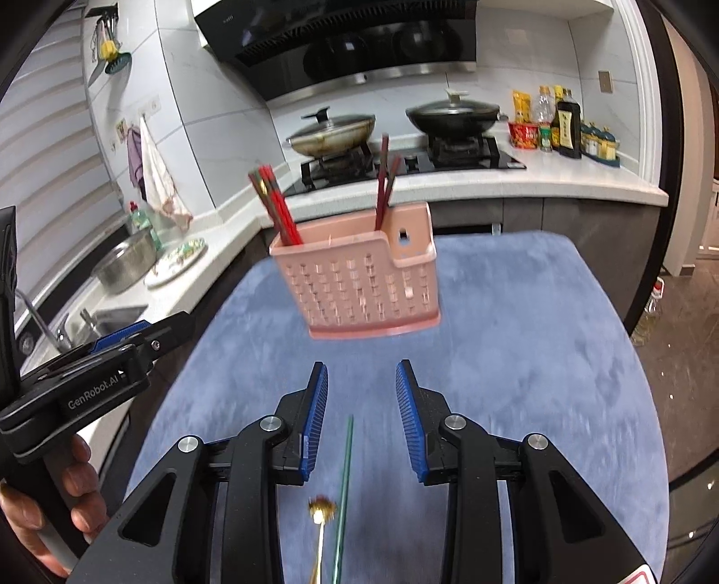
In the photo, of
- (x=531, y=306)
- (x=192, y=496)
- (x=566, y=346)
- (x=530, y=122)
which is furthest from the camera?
(x=530, y=122)

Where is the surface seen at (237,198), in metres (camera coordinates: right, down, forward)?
(-0.422, -0.353, 0.834)

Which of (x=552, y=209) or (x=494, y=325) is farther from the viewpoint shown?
(x=552, y=209)

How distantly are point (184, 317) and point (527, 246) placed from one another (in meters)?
0.52

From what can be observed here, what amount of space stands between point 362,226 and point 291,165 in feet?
3.52

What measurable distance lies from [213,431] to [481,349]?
361 millimetres

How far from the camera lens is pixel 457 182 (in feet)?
1.97

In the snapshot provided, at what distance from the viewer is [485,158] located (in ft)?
2.34

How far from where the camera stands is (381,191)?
0.970ft

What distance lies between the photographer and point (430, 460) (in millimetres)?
66

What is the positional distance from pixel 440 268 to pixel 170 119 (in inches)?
33.93

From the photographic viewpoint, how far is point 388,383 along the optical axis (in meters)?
0.31

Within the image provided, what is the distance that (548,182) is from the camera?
53.4 centimetres

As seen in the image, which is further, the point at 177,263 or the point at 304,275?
the point at 177,263

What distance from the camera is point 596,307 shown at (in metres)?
0.30

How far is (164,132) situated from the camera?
57.3 cm

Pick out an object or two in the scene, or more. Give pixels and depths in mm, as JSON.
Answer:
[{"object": "blue cloth", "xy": [517, 360], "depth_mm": 286}, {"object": "pink slotted utensil holder", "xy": [364, 288], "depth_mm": 323}, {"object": "gold spoon", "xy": [321, 508], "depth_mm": 204}, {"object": "thin green chopstick", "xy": [345, 485], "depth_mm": 228}]

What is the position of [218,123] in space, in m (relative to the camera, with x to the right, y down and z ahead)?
(-0.486, -0.608, 0.712)
